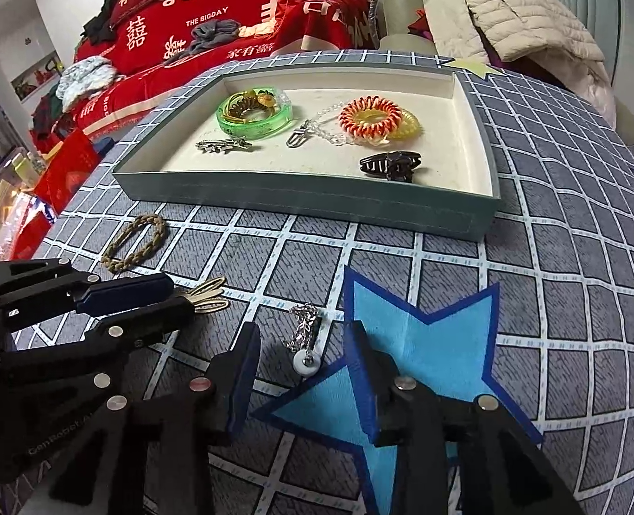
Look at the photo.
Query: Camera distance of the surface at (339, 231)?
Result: 16.7 centimeters
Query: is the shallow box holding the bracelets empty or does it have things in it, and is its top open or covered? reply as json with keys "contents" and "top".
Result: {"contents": "has things in it", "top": "open"}
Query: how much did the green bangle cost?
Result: can't tell from the photo
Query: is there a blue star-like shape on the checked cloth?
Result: yes, there is
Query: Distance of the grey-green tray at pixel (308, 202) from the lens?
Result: 16.6 centimeters
